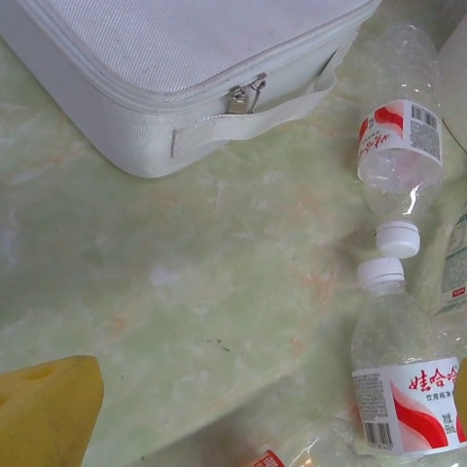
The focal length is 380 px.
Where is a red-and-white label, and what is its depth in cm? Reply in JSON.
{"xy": [402, 124], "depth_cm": 30.0}
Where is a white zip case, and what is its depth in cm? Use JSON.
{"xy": [161, 80], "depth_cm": 21.4}
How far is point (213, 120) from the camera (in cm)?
25.3
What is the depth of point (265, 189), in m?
0.32
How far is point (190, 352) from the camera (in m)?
0.25
